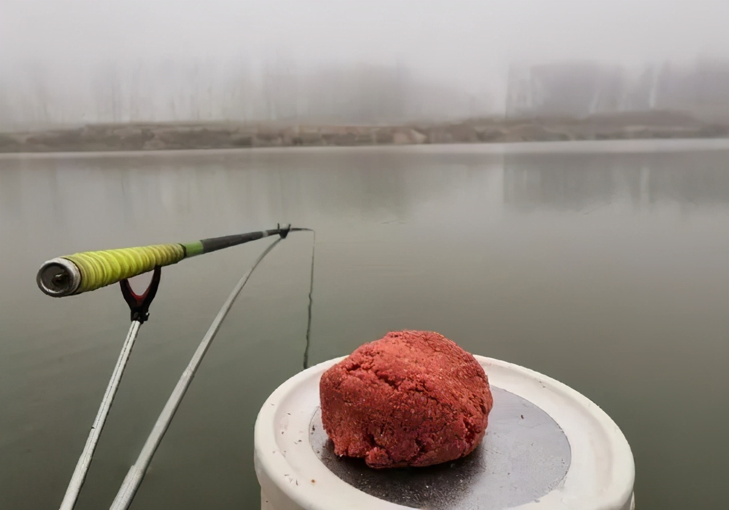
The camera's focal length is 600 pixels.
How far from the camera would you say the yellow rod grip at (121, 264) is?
Approximately 68.0 cm
